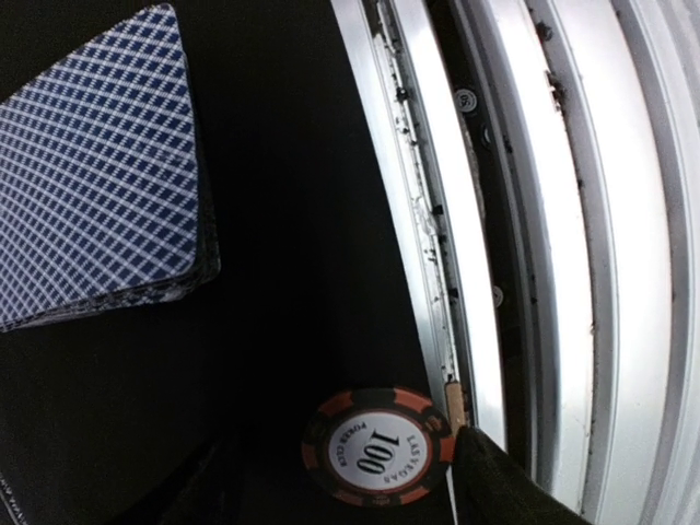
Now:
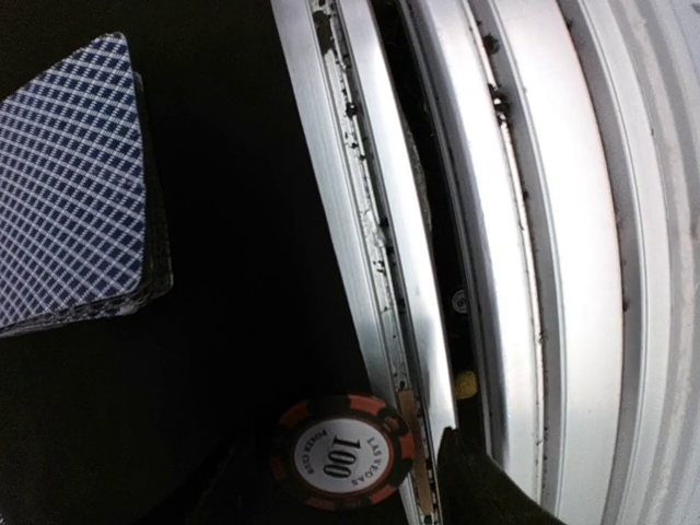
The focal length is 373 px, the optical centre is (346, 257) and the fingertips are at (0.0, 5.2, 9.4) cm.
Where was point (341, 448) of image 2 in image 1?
[379, 443]
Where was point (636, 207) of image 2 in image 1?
[684, 196]
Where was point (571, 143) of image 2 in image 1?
[624, 132]
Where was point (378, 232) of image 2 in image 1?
[430, 219]
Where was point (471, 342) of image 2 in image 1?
[521, 335]
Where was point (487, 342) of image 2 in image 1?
[541, 333]
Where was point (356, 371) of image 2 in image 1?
[405, 363]
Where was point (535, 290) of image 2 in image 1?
[589, 280]
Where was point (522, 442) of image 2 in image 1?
[572, 435]
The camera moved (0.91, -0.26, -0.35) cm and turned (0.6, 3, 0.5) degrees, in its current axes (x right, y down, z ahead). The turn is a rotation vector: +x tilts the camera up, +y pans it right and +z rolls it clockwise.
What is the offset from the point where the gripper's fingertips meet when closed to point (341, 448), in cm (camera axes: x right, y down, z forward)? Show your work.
Same point in image 1: (379, 443)
Lens distortion: too large to triangulate
Depth by eye ~ 8.9 cm
Right of the camera ~ -0.1 cm
Down from the camera ~ 5.0 cm
From the fingertips = (right, down, depth) - fingertips = (-0.1, 5.0, 8.9) - (0.0, 5.2, 9.4) = (-0.1, -0.2, -0.5) cm
Is that point where the fingertips would close? yes
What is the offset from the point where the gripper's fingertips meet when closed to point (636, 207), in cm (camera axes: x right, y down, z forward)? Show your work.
Same point in image 1: (684, 196)
Lens distortion: too large to triangulate
Depth by eye ~ 7.9 cm
Right of the camera ~ 7.8 cm
Down from the camera ~ -1.4 cm
From the fingertips = (right, down, depth) - fingertips = (7.8, -1.4, 7.9) - (0.0, 5.2, 9.4) = (7.8, -6.6, -1.5) cm
Is that point where the fingertips would close? no
